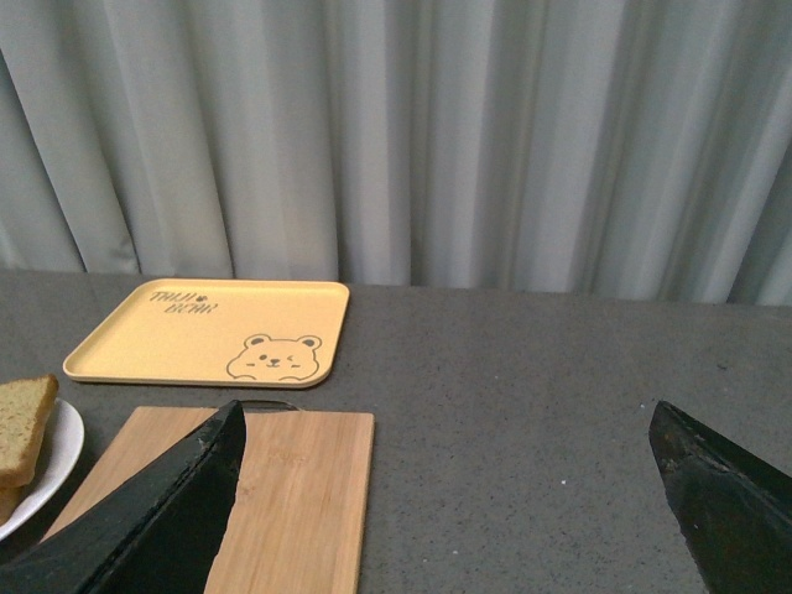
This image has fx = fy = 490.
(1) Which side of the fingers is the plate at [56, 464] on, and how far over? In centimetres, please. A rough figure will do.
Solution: left 30
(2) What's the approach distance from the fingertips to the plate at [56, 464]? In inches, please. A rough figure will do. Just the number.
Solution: 8
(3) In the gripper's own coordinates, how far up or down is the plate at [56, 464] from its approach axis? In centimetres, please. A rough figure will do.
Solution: down 26
